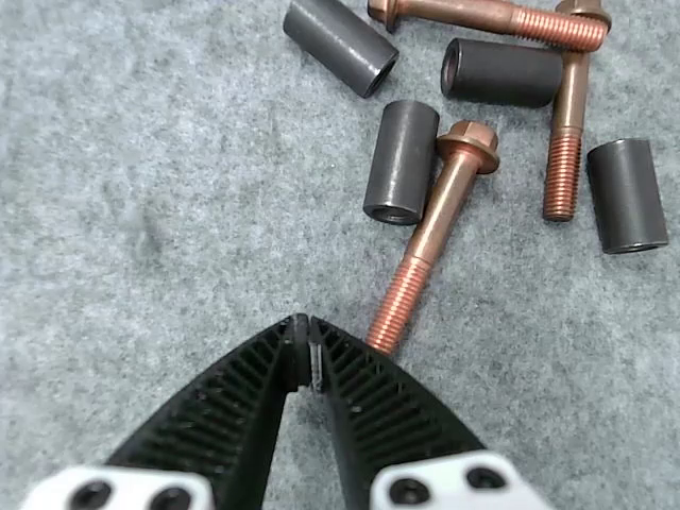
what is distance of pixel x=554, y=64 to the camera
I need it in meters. 0.150
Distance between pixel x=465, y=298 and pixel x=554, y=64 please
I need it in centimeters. 7.7
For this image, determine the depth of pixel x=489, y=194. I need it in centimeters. 15.8
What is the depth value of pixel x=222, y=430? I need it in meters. 0.085
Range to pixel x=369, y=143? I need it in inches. 6.2
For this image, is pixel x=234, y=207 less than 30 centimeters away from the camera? yes
